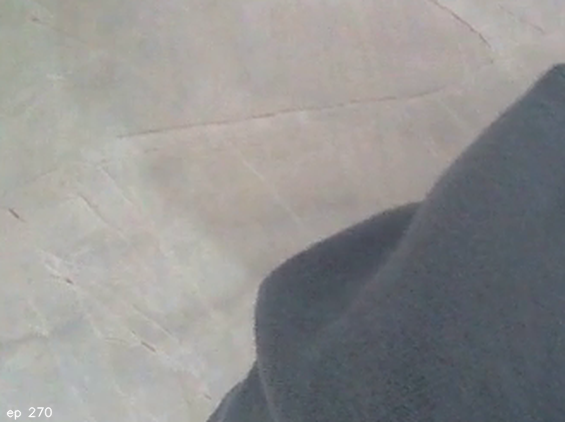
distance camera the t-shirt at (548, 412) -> It's roughly 7.0 cm from the lens.
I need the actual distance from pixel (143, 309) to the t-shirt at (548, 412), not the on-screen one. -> I get 15.8 cm.
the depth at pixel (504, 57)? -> It's about 20.2 cm away.
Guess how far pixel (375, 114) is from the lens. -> 20.6 cm from the camera.
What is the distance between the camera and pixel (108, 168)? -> 21.8 cm.
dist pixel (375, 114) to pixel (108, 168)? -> Around 8.4 cm, point to point.
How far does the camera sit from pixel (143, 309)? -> 21.1 cm from the camera.
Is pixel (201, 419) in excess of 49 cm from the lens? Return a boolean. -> False
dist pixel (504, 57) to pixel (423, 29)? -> Somewhere around 2.6 cm.
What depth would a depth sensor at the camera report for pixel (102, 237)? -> Roughly 21.6 cm.
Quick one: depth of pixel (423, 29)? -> About 20.7 cm.
